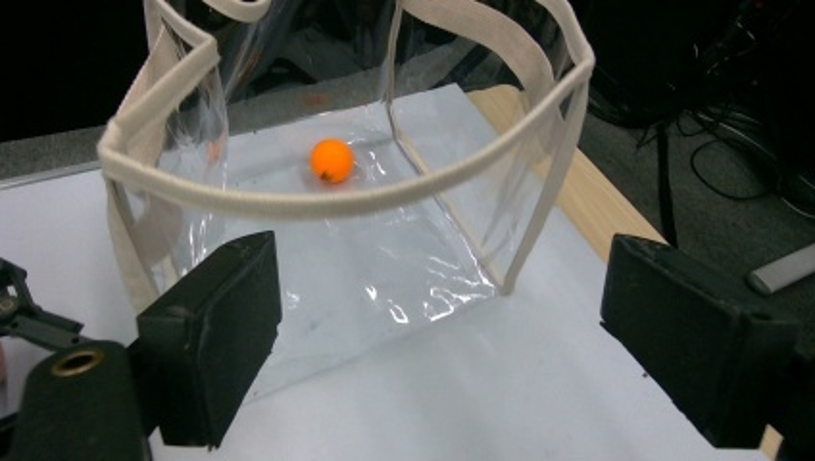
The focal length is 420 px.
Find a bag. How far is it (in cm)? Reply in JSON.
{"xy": [443, 83], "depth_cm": 50.8}
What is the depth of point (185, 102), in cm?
18.7
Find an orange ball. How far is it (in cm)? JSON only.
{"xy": [331, 154], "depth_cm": 39.7}
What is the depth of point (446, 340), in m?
0.327
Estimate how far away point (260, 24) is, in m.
0.254
